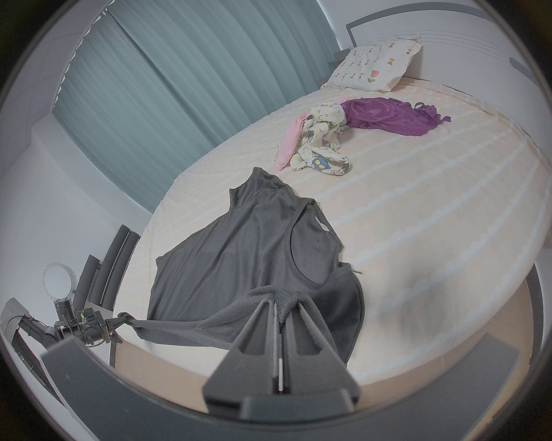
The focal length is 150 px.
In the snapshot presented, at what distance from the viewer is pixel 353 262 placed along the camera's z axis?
0.665 ft

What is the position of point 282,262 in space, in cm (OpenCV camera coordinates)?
(1.2, 7.3, 25.5)

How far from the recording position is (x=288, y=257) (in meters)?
0.255

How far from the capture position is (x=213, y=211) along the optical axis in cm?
48.1

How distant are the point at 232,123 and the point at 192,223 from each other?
130.7 cm

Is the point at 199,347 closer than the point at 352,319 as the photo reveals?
No

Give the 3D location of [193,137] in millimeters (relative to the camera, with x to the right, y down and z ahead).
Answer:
(-900, -909, 1374)

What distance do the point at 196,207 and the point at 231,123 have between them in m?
1.214

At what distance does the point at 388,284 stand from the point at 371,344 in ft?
0.261

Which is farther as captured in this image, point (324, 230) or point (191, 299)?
point (191, 299)

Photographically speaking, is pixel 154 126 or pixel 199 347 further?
pixel 154 126

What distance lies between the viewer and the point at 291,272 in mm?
237

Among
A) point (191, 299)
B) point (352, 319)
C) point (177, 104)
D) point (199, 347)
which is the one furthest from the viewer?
point (177, 104)

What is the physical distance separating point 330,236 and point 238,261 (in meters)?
0.190

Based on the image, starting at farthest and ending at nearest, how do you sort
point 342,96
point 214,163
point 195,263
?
point 214,163, point 342,96, point 195,263

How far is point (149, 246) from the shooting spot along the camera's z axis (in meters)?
0.639

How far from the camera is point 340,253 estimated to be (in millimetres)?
220

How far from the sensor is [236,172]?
586mm

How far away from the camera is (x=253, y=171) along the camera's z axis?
47.7 cm

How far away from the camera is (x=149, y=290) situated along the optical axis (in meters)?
0.411

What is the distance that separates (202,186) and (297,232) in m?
0.617

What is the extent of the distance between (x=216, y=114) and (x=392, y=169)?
161.0 centimetres

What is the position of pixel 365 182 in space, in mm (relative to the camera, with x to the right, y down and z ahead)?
(182, -79, 270)
